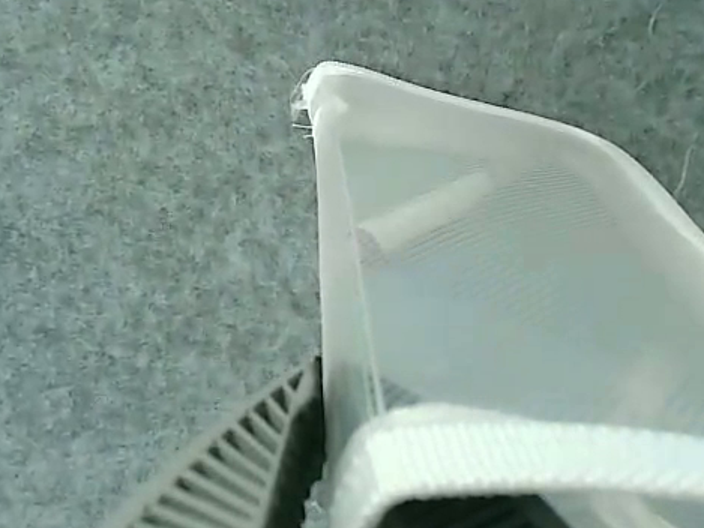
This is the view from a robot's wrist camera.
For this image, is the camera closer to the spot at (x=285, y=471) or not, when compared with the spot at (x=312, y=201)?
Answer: Yes.
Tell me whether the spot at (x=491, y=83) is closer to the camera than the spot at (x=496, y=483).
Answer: No.
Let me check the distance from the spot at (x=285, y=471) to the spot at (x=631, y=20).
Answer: Approx. 274 mm.
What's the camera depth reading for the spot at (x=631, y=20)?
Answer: Approx. 298 mm.
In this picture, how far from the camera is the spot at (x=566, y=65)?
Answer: Approx. 293 mm.
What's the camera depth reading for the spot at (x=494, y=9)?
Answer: Approx. 294 mm.
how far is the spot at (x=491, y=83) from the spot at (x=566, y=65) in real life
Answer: Approx. 34 mm.
